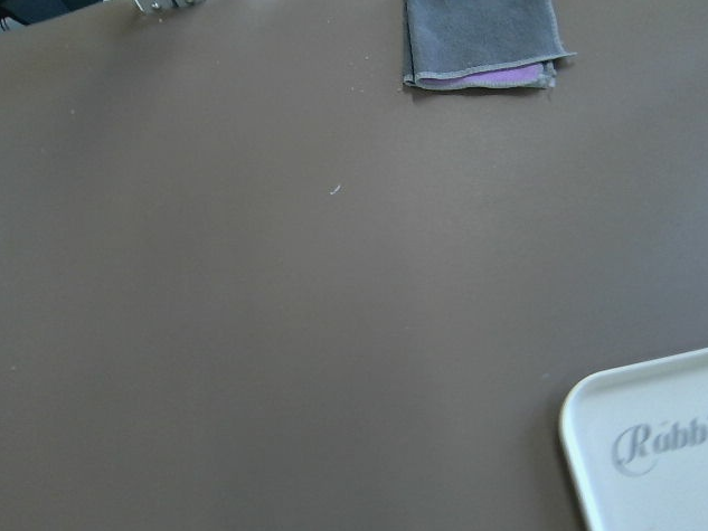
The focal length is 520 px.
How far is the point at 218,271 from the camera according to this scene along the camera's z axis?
15.71 inches

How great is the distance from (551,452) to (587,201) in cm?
18.1

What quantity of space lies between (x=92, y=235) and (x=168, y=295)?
9.1 centimetres

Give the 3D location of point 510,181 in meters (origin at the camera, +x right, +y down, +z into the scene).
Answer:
(0.120, -0.064, 0.396)

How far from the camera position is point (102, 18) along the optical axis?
0.516m

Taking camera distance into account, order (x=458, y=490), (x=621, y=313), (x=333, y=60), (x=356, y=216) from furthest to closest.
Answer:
(x=333, y=60) → (x=356, y=216) → (x=621, y=313) → (x=458, y=490)

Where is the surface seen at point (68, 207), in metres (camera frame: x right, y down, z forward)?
(-0.241, -0.049, 0.438)

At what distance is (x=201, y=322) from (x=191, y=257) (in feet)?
0.179

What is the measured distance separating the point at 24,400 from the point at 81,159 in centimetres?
20.7

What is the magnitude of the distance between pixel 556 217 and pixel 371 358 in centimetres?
17.1

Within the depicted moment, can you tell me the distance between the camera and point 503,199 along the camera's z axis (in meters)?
0.392

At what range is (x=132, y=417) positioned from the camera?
366 millimetres

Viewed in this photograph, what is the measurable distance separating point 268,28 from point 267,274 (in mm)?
247

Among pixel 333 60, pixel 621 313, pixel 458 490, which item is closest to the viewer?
pixel 458 490

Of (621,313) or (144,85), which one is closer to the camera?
(621,313)

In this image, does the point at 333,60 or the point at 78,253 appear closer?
the point at 78,253

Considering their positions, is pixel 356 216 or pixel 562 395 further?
pixel 356 216

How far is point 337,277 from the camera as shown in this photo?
0.385 m

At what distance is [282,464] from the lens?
1.125 ft

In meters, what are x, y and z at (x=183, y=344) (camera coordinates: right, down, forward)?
(-0.125, 0.058, 0.381)

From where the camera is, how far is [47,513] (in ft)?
1.147

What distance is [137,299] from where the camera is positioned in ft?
1.311

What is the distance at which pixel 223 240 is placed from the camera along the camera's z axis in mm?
408
